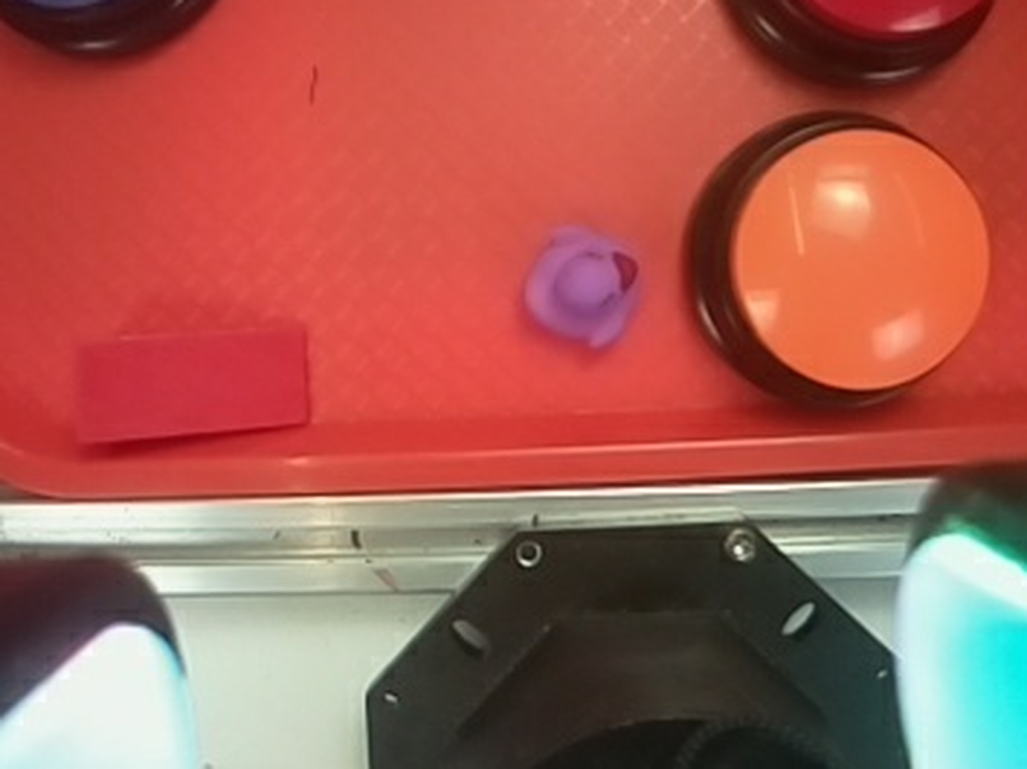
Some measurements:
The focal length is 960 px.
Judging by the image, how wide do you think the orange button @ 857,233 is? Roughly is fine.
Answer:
Somewhere near 7 centimetres.
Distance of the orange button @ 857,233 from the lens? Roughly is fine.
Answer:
Approximately 26 centimetres.
